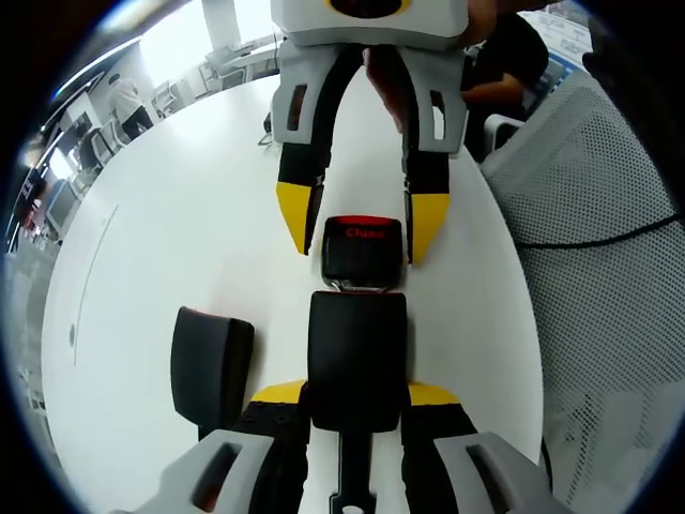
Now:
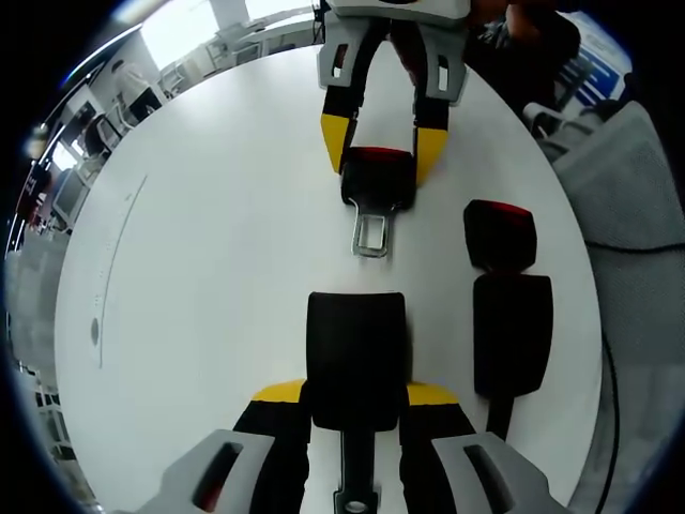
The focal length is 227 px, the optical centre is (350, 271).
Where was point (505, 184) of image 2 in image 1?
hidden
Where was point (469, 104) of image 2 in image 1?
hidden
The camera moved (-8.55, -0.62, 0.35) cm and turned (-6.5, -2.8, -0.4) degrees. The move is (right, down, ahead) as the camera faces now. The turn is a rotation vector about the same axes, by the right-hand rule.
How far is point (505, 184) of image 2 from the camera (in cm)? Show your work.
In image 1: hidden, so can't triangulate
Estimated depth ≈ 16.3 cm
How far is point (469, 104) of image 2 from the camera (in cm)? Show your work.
In image 1: hidden, so can't triangulate
Estimated depth ≈ 20.5 cm
